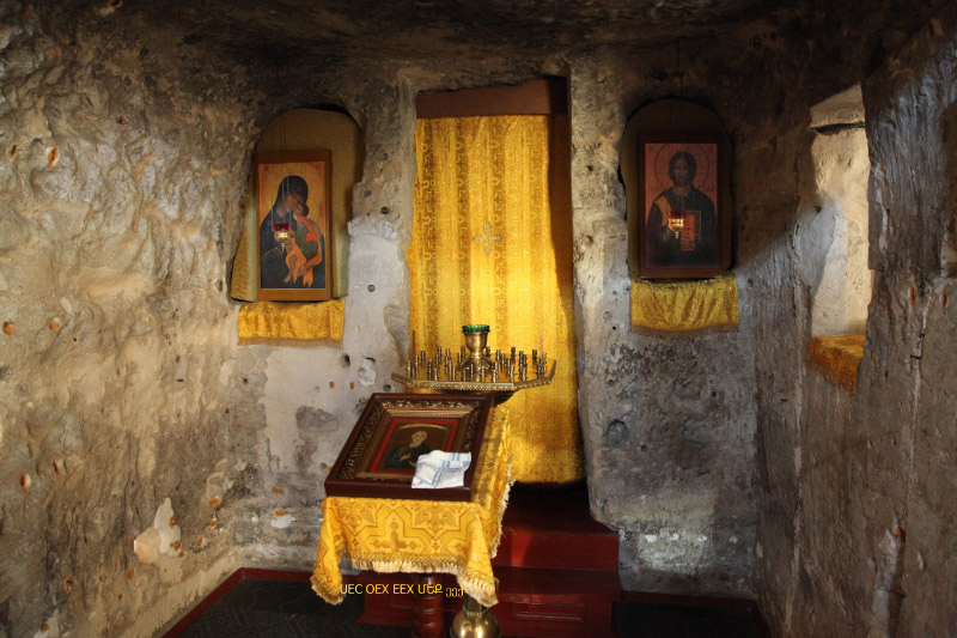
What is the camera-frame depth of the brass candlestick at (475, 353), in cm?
389.1
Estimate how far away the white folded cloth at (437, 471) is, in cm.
253.1
